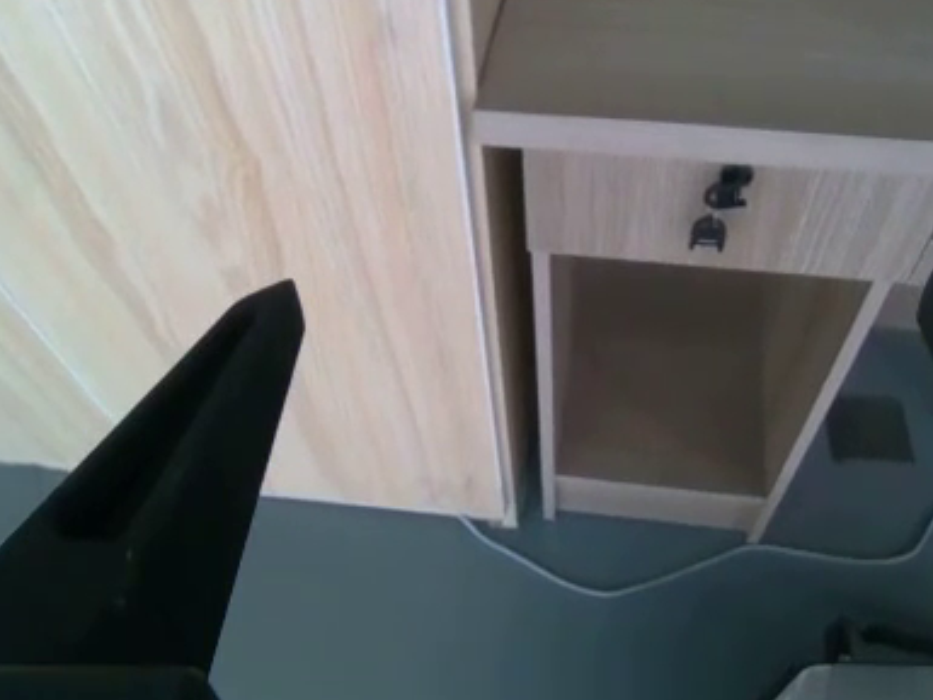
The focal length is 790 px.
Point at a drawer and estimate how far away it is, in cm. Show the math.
Position in the image: (827, 224)
Endpoints: (526, 202), (932, 231)
Span in the image = √((932 − 526)² + (231 − 202)²) = 407 px
Actual span ≈ 29.6 cm
Depth = focal length × actual span ÷ span in the image = 790 × 29.6 ÷ 407 = 57.5 cm
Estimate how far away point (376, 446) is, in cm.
88.3
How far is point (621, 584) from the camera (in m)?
1.05
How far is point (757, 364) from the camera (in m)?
1.08
